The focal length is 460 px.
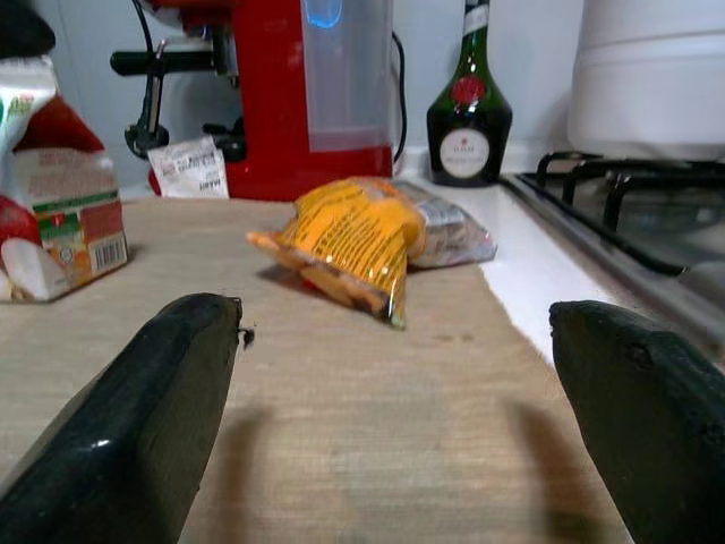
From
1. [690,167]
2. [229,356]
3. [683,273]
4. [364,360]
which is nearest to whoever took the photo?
[229,356]

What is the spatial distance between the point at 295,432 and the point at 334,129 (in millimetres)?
362

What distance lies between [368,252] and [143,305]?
109 millimetres

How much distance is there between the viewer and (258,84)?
43.5 centimetres

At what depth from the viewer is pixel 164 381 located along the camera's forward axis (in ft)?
0.213

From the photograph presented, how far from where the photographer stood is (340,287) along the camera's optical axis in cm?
20.9

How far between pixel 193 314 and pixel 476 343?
119mm

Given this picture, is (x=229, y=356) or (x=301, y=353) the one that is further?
(x=301, y=353)

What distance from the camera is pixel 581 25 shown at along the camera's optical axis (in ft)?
1.465

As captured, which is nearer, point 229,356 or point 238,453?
point 229,356

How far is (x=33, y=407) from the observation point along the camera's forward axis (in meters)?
0.142

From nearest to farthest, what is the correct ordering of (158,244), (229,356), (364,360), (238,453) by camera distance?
1. (229,356)
2. (238,453)
3. (364,360)
4. (158,244)

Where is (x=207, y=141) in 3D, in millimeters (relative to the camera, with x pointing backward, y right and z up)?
(-457, -149, 125)

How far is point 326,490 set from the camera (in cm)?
11.6

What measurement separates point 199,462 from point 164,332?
24 mm

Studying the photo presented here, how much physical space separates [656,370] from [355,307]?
0.487ft

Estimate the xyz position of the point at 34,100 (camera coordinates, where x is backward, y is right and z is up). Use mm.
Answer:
(-215, -150, 77)

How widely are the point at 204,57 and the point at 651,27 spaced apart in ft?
1.417

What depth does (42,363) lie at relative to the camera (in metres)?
0.168

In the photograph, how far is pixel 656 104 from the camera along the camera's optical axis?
0.380 metres

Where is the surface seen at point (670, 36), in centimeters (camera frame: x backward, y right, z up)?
(-36.5, 24.8, 18.3)

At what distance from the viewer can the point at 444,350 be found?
0.554 ft

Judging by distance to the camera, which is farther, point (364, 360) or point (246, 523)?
point (364, 360)
